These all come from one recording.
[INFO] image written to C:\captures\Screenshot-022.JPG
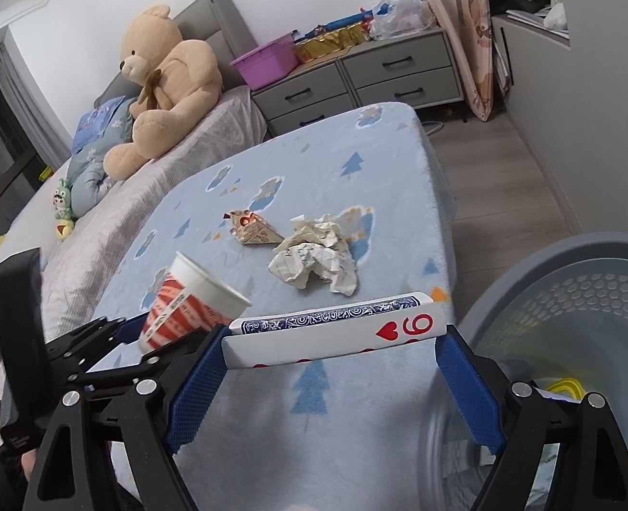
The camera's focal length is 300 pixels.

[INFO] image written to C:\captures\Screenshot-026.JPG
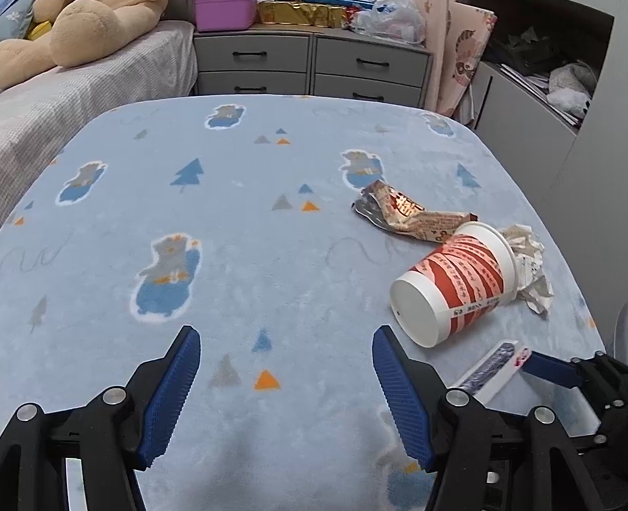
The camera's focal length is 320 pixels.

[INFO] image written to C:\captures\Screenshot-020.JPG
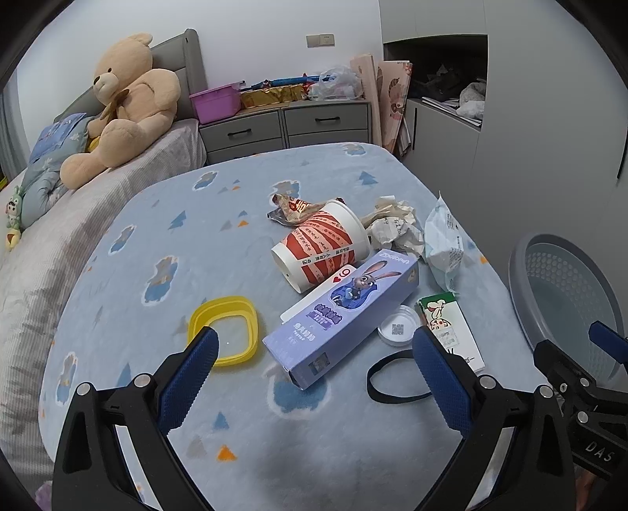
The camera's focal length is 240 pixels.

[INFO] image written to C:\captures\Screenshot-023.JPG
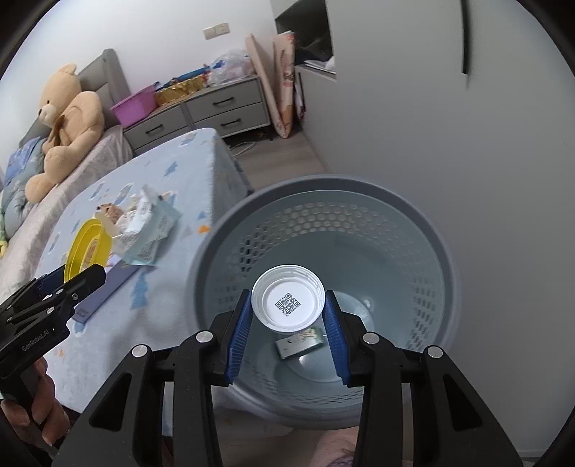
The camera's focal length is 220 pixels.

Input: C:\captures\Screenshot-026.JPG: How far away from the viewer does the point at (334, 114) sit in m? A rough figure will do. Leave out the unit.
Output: 0.46
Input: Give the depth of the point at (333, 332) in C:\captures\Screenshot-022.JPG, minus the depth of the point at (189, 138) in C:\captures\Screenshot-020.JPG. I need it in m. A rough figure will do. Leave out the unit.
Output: -0.84
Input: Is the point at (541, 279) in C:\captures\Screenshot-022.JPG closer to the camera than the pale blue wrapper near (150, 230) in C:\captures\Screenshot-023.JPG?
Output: yes
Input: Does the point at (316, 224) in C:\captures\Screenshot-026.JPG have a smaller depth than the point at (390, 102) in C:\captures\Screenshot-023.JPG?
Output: yes
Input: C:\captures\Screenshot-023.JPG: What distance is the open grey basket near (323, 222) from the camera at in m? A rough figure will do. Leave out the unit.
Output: 0.31
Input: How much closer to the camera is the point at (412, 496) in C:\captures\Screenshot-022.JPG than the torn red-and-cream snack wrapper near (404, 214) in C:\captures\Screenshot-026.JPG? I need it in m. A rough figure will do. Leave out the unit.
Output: 0.16
